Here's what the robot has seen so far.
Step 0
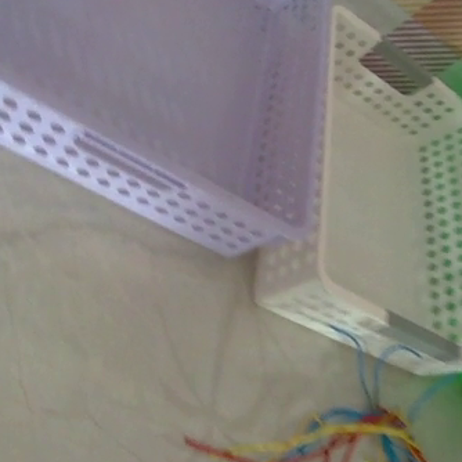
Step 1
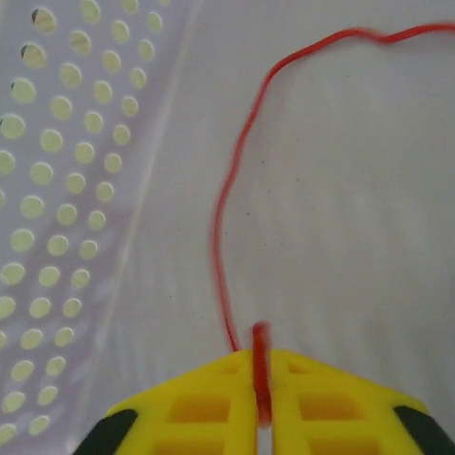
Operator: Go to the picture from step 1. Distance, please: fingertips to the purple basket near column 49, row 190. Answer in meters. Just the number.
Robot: 0.126
